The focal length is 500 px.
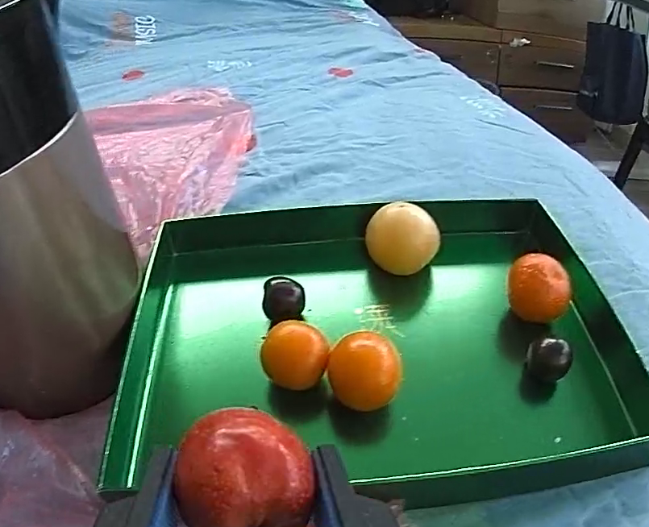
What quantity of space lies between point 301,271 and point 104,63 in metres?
0.806

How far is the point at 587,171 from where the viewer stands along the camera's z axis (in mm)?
497

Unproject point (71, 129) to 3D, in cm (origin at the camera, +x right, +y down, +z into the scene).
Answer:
(-12.4, -7.2, 22.2)

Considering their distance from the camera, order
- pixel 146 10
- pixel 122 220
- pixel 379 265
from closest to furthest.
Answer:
pixel 122 220, pixel 379 265, pixel 146 10

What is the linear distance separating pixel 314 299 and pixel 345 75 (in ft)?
1.689

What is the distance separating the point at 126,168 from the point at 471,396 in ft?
1.276

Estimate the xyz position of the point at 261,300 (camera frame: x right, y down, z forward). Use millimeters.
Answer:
(-42, 25, 333)

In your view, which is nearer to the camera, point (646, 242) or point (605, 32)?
point (646, 242)

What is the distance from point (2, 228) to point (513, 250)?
34.6 cm

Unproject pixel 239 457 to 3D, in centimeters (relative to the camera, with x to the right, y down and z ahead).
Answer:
(-1.7, 3.9, 9.4)

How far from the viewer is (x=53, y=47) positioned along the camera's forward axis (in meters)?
0.204

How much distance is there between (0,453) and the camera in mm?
222

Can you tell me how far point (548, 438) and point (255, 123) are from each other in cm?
46.4

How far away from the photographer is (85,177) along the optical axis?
236 millimetres

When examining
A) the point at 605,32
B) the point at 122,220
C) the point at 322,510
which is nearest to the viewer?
the point at 322,510

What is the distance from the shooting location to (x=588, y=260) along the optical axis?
13.88 inches

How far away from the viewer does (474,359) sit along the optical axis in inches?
11.38

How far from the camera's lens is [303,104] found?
0.623m

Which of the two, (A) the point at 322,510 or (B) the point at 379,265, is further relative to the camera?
(B) the point at 379,265

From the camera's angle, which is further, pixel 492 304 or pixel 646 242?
pixel 646 242

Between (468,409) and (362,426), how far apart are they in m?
0.062

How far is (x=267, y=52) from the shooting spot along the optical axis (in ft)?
2.836

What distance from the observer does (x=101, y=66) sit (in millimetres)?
873
